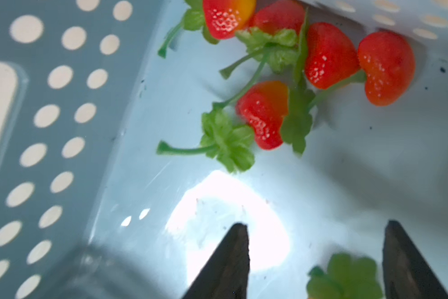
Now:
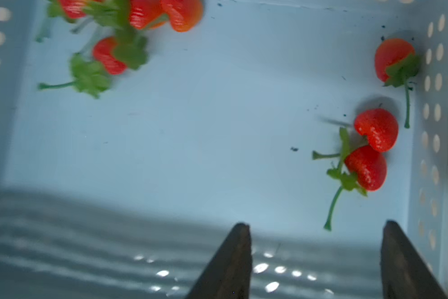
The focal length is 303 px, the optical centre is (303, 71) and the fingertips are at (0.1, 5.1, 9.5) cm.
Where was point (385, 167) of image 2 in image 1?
out of view
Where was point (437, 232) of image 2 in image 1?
out of view
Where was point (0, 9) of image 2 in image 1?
[122, 4]
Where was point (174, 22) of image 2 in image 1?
[371, 88]
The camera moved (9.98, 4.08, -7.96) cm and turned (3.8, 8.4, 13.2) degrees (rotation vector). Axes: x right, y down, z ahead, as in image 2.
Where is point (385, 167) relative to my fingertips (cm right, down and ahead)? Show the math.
Match in image 1: out of view, so can't triangulate
Depth by eye ≈ 18.8 cm
Right of the camera ≈ 5.1 cm
Down from the camera ≈ 5.5 cm
From the fingertips = (right, down, depth) − fingertips = (5.1, 5.5, 18.8) − (0.1, 5.1, 9.5) = (5.0, 0.4, 9.3) cm
Between the fingers? no
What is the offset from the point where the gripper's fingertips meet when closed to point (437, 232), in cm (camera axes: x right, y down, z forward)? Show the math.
Match in image 1: out of view, so can't triangulate
Depth by eye ≈ 14.7 cm
Right of the camera ≈ 6.5 cm
Down from the camera ≈ 7.2 cm
From the fingertips = (right, down, depth) − fingertips = (6.5, 7.2, 14.7) − (0.1, 5.1, 9.5) = (6.4, 2.1, 5.2) cm
Between the fingers? no
